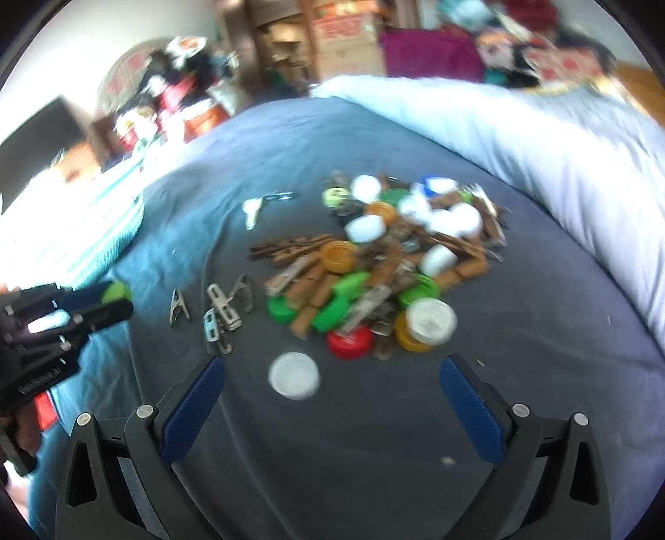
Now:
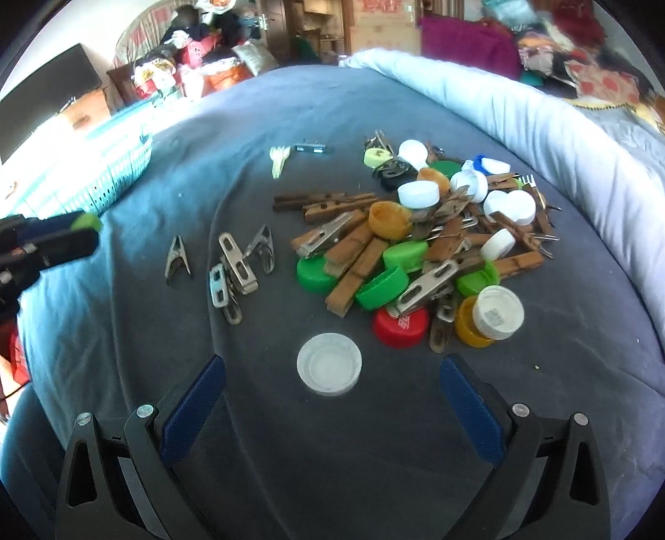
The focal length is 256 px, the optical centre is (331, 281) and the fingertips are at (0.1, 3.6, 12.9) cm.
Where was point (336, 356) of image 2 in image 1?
[300, 369]
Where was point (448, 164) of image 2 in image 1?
[396, 192]
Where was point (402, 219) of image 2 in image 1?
[349, 255]
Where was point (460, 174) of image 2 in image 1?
[405, 201]
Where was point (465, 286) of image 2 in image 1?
[405, 302]
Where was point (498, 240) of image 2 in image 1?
[435, 257]
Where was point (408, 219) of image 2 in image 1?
[355, 254]
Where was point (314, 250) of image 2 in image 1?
[280, 290]
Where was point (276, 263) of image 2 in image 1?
[253, 303]
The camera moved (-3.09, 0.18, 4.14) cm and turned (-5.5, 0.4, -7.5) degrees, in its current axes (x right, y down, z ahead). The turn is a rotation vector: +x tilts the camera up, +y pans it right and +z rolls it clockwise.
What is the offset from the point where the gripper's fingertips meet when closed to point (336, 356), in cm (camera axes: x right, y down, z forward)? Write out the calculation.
Same point in image 1: (300, 369)
Lens distortion: too large to triangulate
Estimated depth ≈ 12.0 cm
Right of the camera = (x - centre x) * depth / focal length = (336 - 331) * 12.0 / 256 = 0.2 cm
Down from the camera = (y - centre y) * depth / focal length = (356 - 281) * 12.0 / 256 = 3.5 cm
Offset = (right, down, depth) - fingertips = (0.2, 3.5, 12.0) - (0.1, 3.6, 12.9) = (0.1, -0.1, -0.9) cm
Between the fingers? yes
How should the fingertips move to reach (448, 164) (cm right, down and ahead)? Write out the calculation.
Same point in image 1: (396, 192)
Lens distortion: too large to triangulate
Estimated depth ≈ 22.3 cm
Right of the camera ≈ 12.0 cm
Down from the camera ≈ -12.0 cm
Offset = (right, down, depth) - fingertips = (12.0, -12.0, 22.3) - (0.1, 3.6, 12.9) = (11.9, -15.6, 9.4) cm
Between the fingers? no
